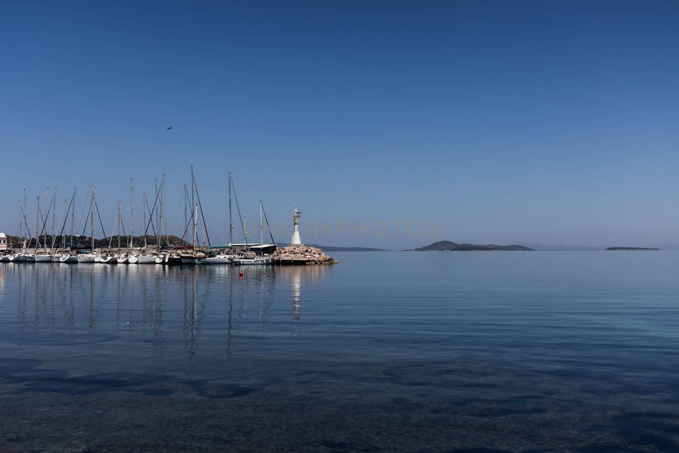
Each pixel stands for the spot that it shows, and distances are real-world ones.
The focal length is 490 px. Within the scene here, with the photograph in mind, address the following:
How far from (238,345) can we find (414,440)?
11.0 m

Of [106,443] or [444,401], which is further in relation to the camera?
[444,401]

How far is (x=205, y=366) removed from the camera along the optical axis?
15.6 meters

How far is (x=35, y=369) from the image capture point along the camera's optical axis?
15.1 metres

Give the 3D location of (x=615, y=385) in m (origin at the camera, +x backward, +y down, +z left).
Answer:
(-13.52, 4.39, -7.61)

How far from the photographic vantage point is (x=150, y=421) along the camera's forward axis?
1061 cm

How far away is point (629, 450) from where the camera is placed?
9.24 meters

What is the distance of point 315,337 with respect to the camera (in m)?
21.2

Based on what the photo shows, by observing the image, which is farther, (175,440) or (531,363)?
(531,363)

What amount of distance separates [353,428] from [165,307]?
80.7 feet

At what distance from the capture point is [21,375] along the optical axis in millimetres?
14398

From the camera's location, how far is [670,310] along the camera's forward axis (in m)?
31.4

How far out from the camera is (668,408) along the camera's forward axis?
11531mm

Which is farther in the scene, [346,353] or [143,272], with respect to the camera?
[143,272]

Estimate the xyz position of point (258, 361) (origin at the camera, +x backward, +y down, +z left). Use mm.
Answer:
(-16344, 4503, 2712)

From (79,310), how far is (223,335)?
13.5 meters

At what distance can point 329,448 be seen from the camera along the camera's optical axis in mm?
9336

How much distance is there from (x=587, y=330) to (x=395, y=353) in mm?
11296

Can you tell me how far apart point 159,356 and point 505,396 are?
11493 mm

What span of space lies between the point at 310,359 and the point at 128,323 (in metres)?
12.8

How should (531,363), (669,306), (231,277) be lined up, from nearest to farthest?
(531,363) → (669,306) → (231,277)

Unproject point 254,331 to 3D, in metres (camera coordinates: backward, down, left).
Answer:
(-22.73, 4.86, 3.95)

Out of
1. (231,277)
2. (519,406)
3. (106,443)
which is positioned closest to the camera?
(106,443)
